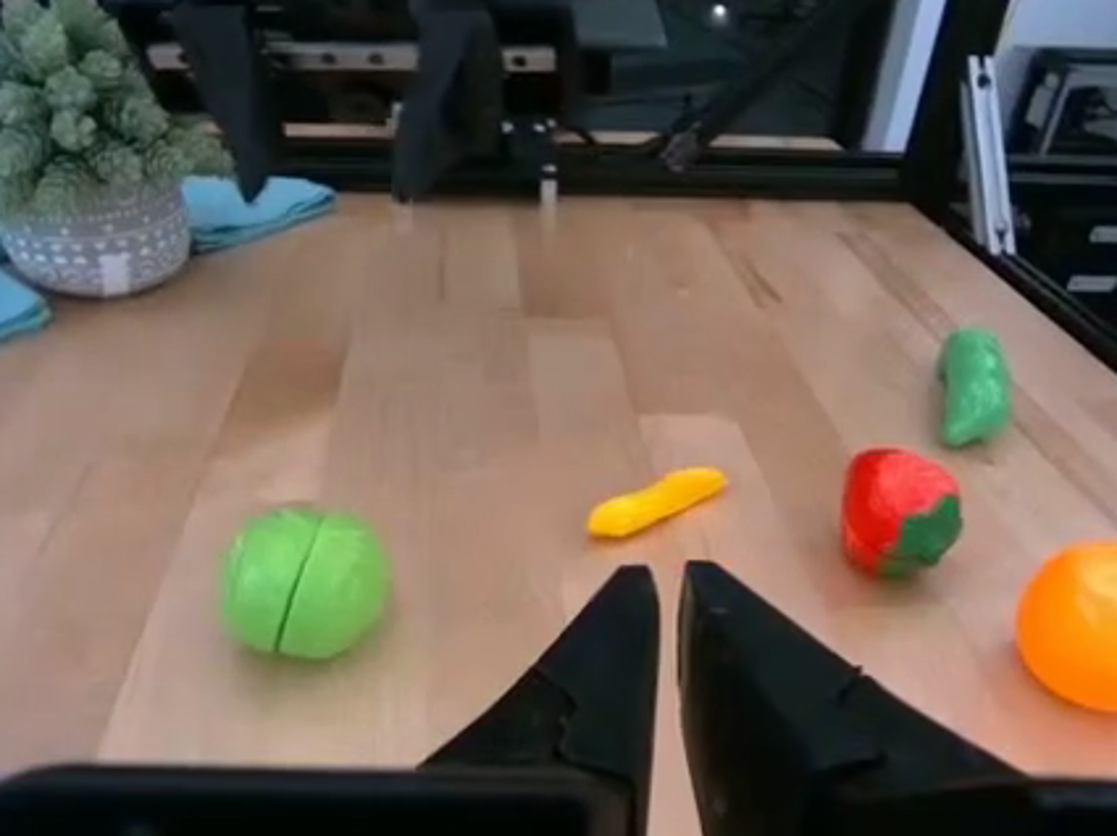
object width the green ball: 5 cm
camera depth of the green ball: 26 cm
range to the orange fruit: 26 cm
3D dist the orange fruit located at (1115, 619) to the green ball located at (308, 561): 25 cm
